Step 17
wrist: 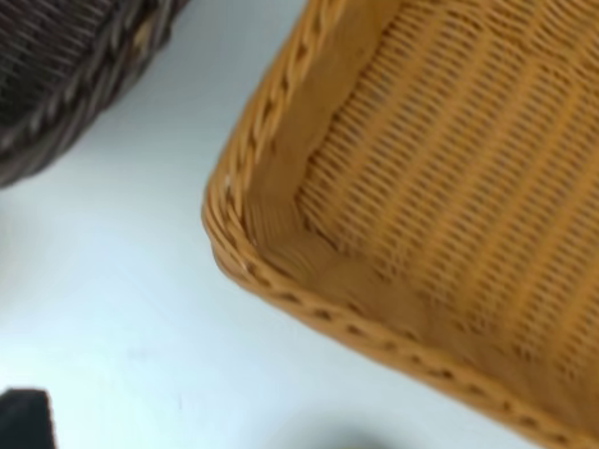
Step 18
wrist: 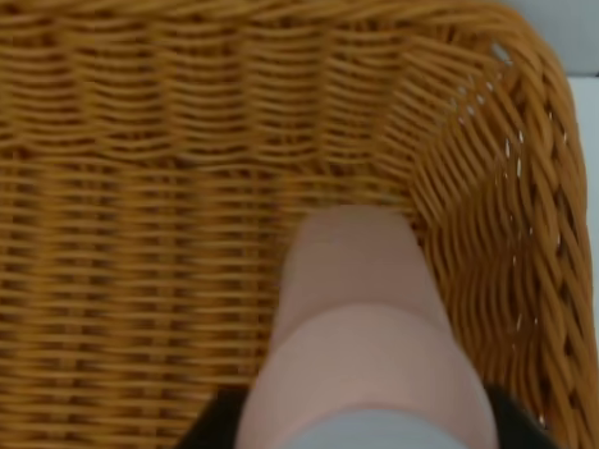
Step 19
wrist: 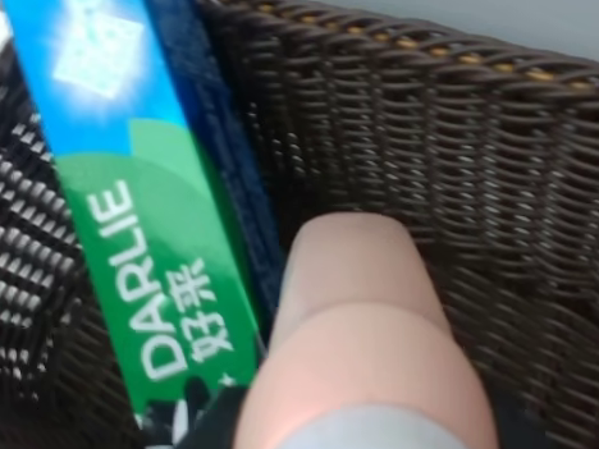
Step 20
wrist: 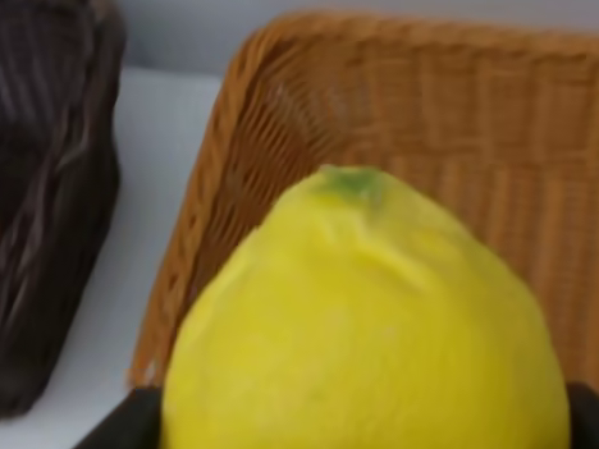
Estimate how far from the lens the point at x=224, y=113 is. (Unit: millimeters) ~326 millimeters.
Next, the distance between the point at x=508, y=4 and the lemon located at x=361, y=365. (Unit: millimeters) ~277 millimeters.
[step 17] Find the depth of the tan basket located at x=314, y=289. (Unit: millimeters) ~283 millimeters.
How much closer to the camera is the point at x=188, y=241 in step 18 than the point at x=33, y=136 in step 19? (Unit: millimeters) 90 millimeters.
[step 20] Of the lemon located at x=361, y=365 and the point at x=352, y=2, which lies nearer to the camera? The lemon located at x=361, y=365.
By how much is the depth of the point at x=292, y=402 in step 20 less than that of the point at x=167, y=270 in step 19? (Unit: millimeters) 177 millimeters.
